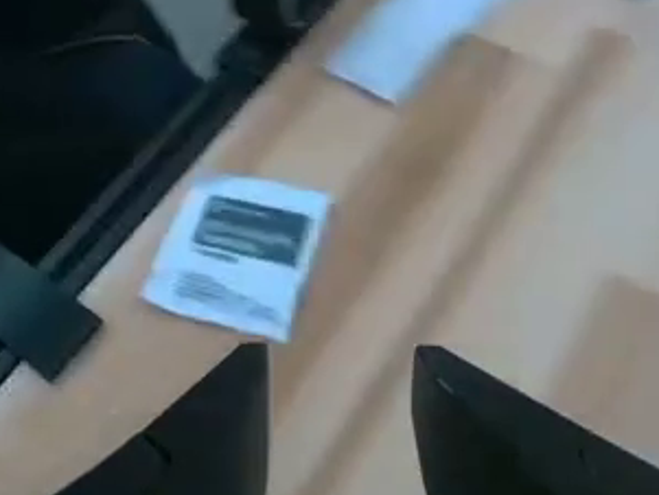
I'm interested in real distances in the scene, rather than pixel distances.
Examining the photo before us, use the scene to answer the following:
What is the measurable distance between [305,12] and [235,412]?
0.220 m

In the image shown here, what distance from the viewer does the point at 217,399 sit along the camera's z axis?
0.084m

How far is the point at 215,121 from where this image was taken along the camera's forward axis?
27.1 centimetres

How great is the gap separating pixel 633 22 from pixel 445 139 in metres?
0.092

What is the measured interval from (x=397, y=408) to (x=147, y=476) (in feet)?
0.494

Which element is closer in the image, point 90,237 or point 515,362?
point 515,362

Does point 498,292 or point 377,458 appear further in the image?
point 498,292

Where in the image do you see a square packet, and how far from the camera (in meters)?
[239, 257], 0.239 meters

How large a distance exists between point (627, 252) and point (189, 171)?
0.151m

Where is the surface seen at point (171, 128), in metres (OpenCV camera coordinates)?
(-0.061, -0.046, 0.270)

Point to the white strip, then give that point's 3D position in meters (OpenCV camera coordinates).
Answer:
(425, 20), at (0.038, -0.092, 0.293)

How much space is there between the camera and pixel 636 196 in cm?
24.1

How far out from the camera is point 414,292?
0.227 metres

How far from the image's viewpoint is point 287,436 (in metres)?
0.205

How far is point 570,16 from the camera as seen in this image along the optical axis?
288 mm

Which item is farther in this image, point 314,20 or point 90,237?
point 314,20

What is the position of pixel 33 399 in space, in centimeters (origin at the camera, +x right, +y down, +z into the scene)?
(-9.3, 4.8, 21.6)

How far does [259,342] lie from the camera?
22.2cm

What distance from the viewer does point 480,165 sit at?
0.829ft
